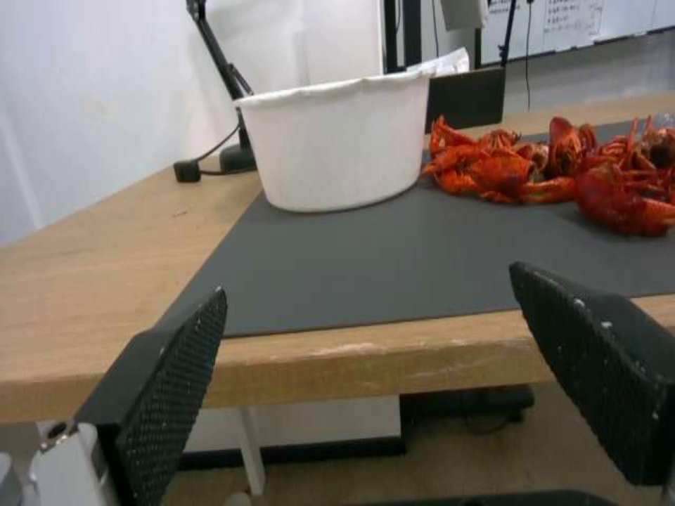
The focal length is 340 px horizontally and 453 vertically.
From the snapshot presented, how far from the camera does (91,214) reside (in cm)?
50.4

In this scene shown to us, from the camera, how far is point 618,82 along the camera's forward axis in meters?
2.39

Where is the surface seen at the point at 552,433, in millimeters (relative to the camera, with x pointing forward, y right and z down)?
(1062, 672, 417)

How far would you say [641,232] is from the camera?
0.730ft

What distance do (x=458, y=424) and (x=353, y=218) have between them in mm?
994

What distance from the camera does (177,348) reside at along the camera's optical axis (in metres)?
0.09

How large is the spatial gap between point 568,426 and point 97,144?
4.855ft

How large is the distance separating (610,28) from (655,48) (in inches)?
17.74

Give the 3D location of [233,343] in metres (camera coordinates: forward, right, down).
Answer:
(0.197, -0.060, 0.038)

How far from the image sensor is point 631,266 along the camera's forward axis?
7.80 inches

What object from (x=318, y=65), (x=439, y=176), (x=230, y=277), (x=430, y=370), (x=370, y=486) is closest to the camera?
(x=430, y=370)

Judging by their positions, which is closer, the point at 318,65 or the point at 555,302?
the point at 555,302

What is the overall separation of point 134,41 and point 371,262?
0.80m

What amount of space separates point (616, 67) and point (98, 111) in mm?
3043

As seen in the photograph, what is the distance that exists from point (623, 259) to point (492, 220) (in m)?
0.09

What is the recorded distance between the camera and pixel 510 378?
172 millimetres

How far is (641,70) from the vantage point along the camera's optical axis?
2365mm

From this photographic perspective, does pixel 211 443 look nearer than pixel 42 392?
No

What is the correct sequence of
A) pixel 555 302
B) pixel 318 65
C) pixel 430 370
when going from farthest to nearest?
1. pixel 318 65
2. pixel 430 370
3. pixel 555 302

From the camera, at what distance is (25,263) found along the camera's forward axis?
1.200 ft

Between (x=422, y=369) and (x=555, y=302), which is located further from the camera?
(x=422, y=369)

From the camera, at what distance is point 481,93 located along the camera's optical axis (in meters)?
0.66

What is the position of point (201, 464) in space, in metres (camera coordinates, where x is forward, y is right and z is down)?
(1.133, -0.451, 0.521)
